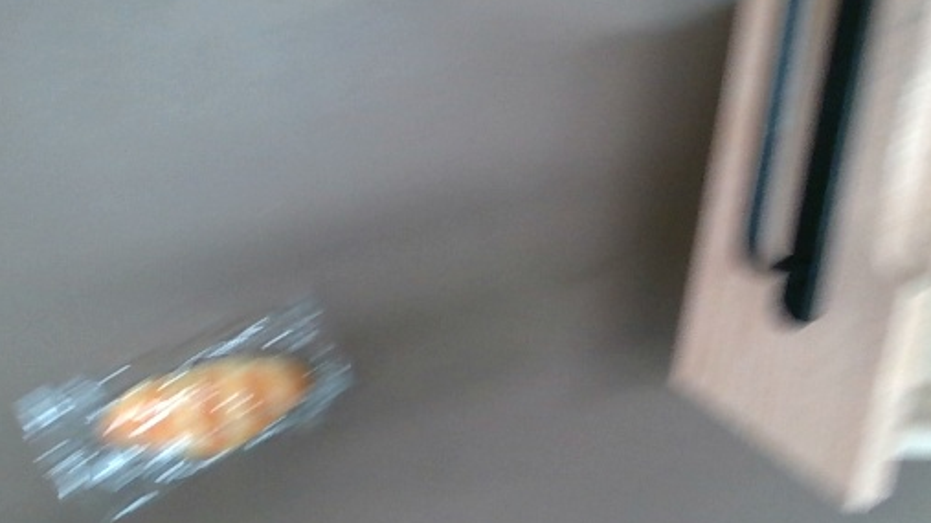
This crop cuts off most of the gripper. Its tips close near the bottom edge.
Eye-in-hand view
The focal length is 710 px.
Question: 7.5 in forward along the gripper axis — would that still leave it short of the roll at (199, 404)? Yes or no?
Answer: yes

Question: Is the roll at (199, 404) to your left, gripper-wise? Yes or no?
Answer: yes

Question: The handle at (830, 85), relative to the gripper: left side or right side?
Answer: right

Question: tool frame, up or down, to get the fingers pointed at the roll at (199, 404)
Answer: down

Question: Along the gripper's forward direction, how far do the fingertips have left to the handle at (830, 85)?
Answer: about 0.151 m

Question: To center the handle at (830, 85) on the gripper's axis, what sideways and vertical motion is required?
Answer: right by 0.164 m, up by 0.116 m

